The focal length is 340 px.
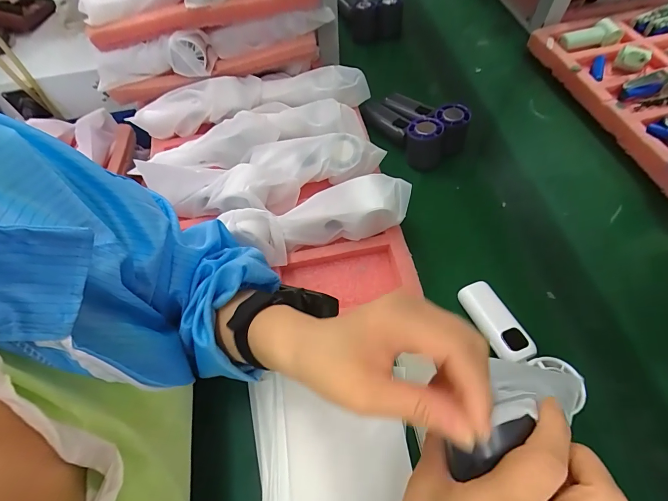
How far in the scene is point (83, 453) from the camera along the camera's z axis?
0.680 feet

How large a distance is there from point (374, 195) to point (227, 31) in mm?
332

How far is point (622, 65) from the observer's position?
23.09 inches

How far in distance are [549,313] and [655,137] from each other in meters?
0.35

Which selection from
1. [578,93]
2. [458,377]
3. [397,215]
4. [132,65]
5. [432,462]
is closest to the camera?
[458,377]

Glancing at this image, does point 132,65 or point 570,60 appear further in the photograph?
point 570,60

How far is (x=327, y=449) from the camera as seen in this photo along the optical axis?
35.4 centimetres

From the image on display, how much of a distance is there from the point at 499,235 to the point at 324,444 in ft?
1.68

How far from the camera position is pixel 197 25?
19.00 inches

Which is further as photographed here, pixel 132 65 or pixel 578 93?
pixel 578 93

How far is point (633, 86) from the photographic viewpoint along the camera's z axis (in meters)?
0.56

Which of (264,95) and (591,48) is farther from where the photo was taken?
(591,48)

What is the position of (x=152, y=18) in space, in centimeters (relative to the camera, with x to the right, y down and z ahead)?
(-24.3, -31.2, 46.1)

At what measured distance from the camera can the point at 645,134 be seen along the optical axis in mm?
504

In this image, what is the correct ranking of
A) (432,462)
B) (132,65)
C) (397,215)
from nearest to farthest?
(432,462) → (397,215) → (132,65)

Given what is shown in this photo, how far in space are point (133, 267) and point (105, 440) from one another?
4.54 inches

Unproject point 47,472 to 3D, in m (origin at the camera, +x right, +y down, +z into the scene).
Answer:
(-0.159, 0.123, 0.191)

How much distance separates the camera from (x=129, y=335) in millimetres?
246

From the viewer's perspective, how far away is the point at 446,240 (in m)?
0.67

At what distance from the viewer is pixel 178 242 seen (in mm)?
302

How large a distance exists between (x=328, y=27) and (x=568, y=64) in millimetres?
440

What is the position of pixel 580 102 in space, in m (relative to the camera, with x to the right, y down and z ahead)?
(0.420, -0.252, 0.584)

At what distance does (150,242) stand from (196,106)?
1.112ft
